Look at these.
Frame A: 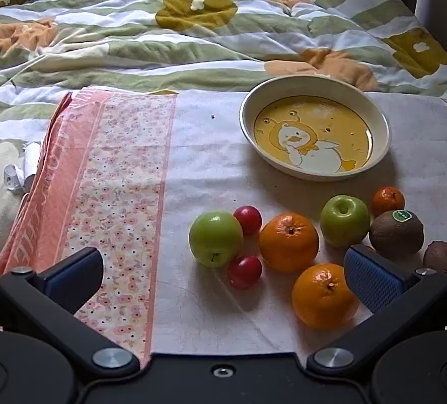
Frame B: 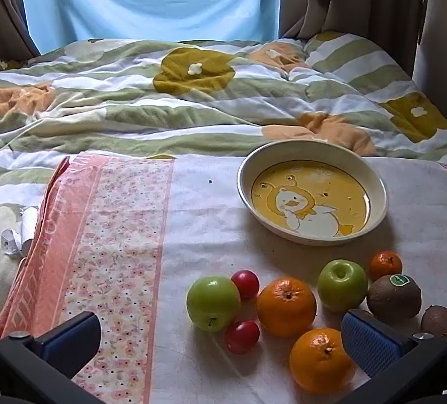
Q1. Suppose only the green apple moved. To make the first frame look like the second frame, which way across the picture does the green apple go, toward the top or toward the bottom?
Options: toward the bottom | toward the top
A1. toward the bottom

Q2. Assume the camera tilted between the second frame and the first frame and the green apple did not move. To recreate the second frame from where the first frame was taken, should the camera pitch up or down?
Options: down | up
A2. up

